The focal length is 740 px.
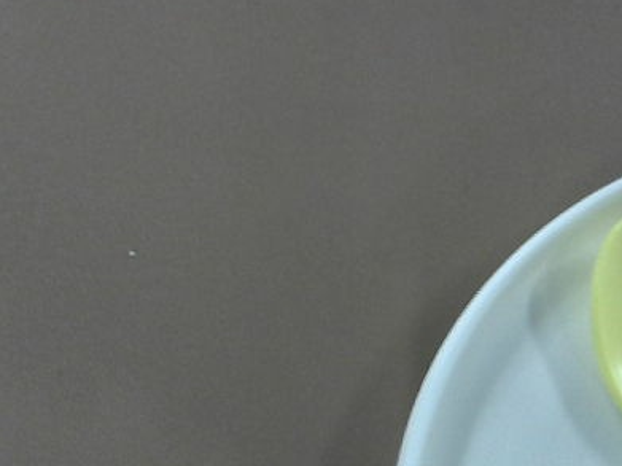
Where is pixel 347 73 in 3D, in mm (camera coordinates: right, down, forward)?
(9, -39, 179)

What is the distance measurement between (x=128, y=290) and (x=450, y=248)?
78 millimetres

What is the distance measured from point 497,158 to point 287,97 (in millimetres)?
54

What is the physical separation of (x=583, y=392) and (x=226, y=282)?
0.287 feet

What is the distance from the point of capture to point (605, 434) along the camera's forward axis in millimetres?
173

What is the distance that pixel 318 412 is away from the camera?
17.8cm

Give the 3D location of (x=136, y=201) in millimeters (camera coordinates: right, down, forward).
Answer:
(-42, -8, 179)

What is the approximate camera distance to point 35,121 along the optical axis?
7.04 inches

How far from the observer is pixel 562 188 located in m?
0.179

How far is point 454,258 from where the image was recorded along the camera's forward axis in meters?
0.179

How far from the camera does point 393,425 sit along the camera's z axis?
0.178 metres

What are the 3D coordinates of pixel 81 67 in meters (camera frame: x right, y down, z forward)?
(-0.055, -0.040, 0.179)

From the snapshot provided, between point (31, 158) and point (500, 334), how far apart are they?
118 millimetres

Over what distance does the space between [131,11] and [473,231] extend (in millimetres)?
99

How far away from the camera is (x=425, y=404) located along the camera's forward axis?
0.168m

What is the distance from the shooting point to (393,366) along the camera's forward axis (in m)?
0.179

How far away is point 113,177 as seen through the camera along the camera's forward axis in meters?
0.179

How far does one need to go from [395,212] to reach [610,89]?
62 mm
